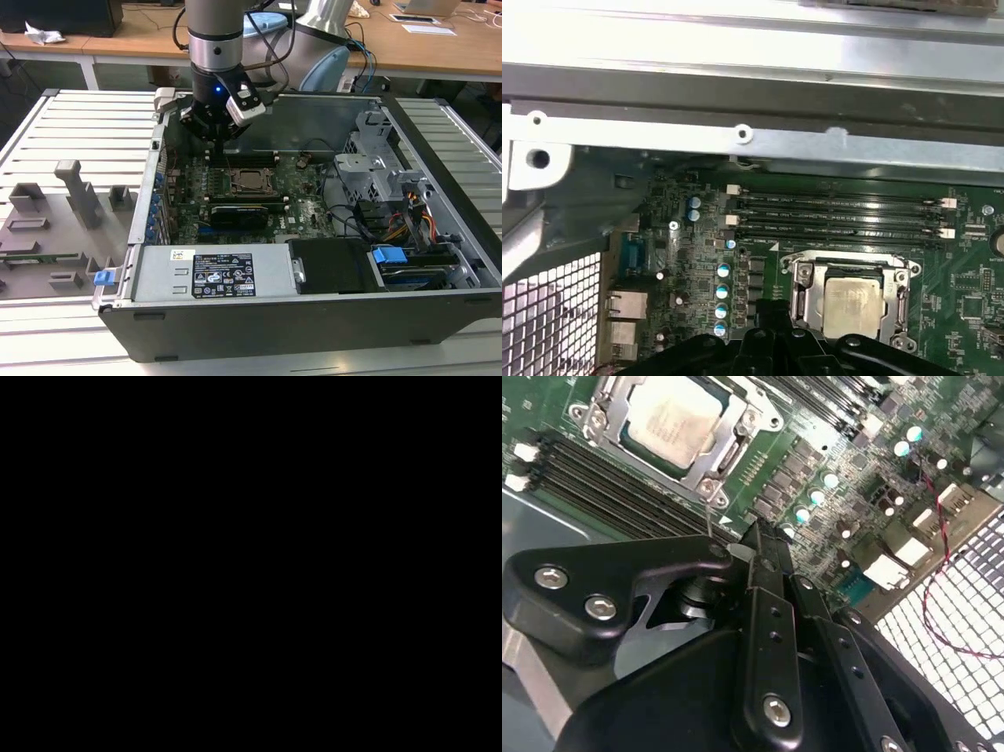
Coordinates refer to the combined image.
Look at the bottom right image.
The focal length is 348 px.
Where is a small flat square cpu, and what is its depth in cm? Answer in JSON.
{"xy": [673, 418], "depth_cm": 18.3}
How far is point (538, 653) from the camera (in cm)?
6.6
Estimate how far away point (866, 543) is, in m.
0.220
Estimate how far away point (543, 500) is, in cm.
21.7
